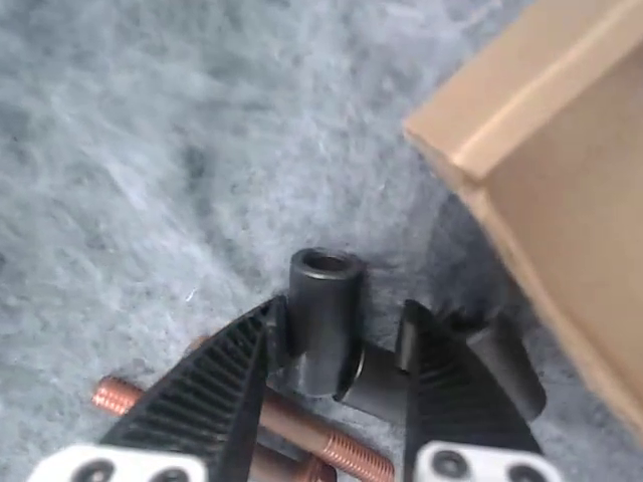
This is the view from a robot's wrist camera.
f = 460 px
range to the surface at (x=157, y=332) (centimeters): 14.3
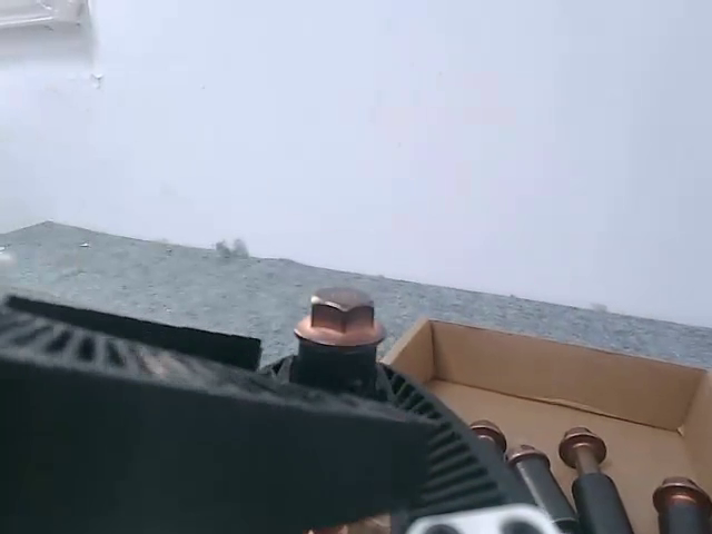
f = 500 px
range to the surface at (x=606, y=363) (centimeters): 25.4
